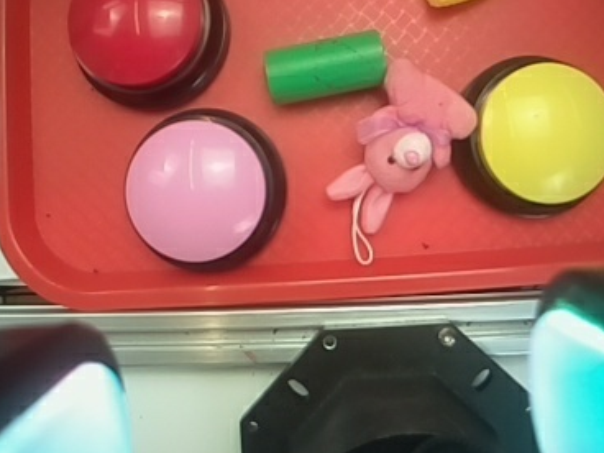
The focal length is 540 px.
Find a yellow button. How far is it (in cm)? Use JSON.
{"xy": [549, 118], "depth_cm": 27.6}
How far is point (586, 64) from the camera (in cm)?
31.1
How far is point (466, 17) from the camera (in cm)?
31.2
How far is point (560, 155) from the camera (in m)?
0.276
